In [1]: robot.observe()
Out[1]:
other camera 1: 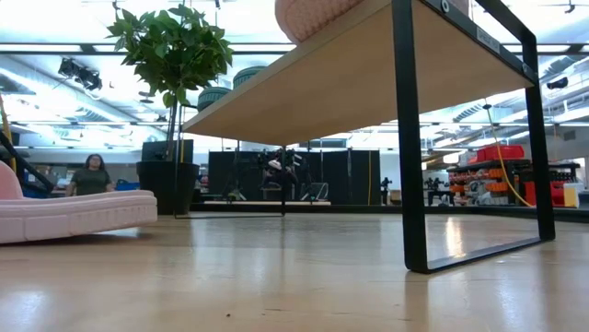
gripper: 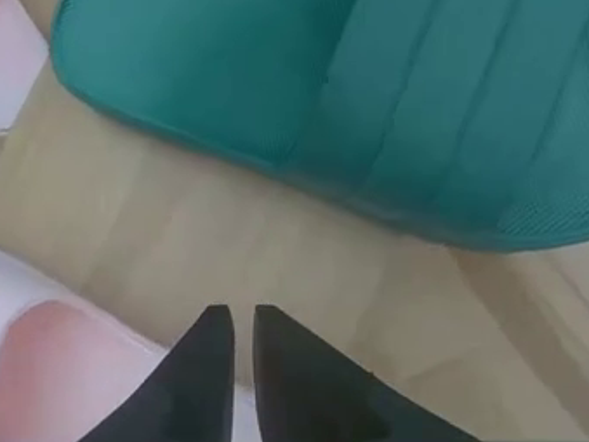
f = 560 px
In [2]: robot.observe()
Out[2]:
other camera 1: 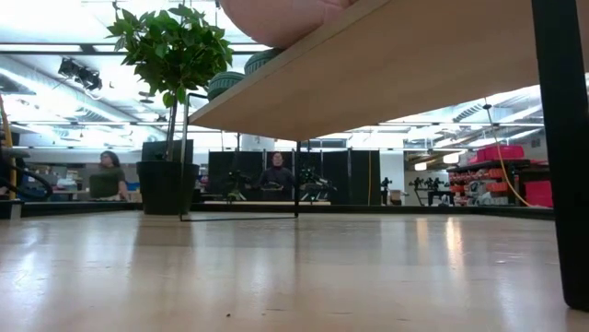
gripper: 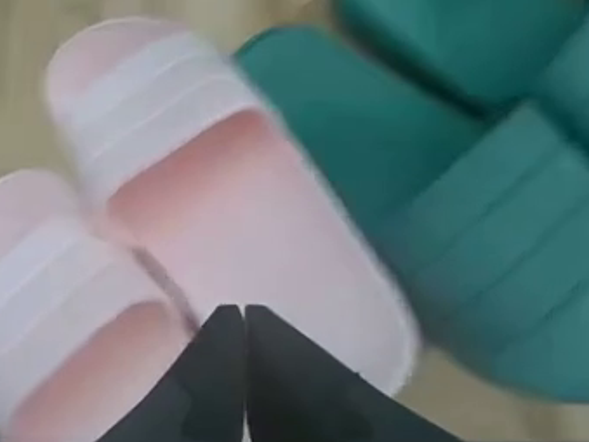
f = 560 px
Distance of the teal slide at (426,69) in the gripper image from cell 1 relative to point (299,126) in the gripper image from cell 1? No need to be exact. Approximately 2 inches
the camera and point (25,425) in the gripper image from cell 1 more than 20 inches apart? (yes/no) No
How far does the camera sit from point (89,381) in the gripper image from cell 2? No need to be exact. Approximately 9 inches
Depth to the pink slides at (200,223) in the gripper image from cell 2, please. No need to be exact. Approximately 11 inches
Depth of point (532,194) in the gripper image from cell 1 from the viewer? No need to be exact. Approximately 8 inches
